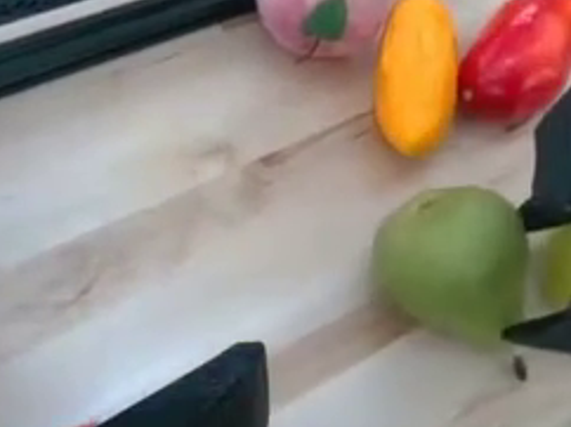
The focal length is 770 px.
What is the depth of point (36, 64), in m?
0.424
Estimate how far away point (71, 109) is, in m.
0.429
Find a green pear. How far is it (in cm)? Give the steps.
Location: (451, 244)
Edges: (373, 265), (524, 265)
Apparent span = 524 - 373 = 151 px
Actual span ≈ 7.7 cm
Depth = focal length · actual span / apparent span = 770 · 7.7 / 151 = 39.3 cm
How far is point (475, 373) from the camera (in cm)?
42.5
